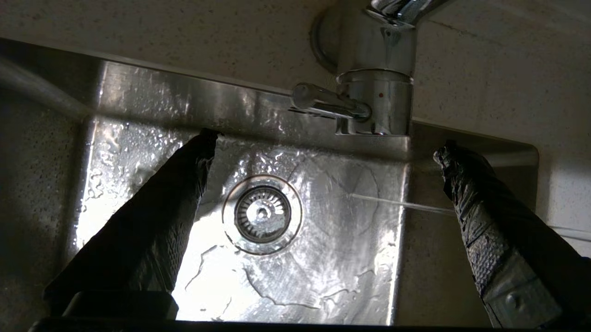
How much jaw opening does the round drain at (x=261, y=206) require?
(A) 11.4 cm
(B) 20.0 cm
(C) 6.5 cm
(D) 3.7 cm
A
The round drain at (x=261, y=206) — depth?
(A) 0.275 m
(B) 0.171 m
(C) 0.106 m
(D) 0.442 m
D
